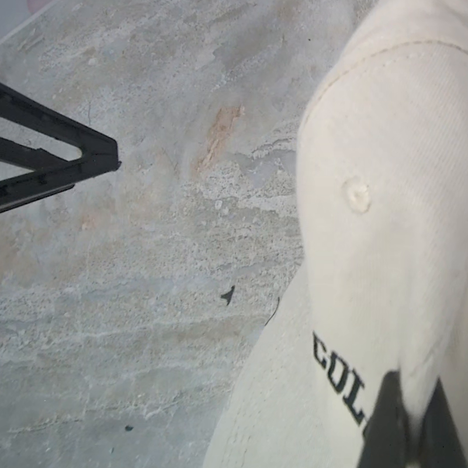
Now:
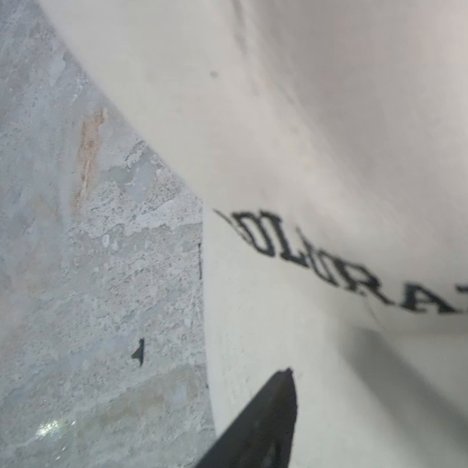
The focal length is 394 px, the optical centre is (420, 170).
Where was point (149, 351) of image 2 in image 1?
[237, 296]
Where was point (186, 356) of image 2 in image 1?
[269, 309]
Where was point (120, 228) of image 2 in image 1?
[234, 200]
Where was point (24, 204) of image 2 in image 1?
[144, 149]
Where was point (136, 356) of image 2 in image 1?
[224, 297]
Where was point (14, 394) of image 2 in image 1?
[94, 293]
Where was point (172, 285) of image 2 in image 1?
[269, 256]
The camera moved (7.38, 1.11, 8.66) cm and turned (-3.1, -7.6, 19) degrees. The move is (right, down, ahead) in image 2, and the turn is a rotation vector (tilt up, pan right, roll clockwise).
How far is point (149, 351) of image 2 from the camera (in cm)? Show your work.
Match in image 1: (237, 296)
Lens distortion: small, but non-square pixels can throw off triangulation
Depth by eye ≈ 18.9 cm
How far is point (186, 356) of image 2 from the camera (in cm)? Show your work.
Match in image 1: (269, 309)
Lens distortion: small, but non-square pixels can throw off triangulation
Depth by eye ≈ 18.0 cm
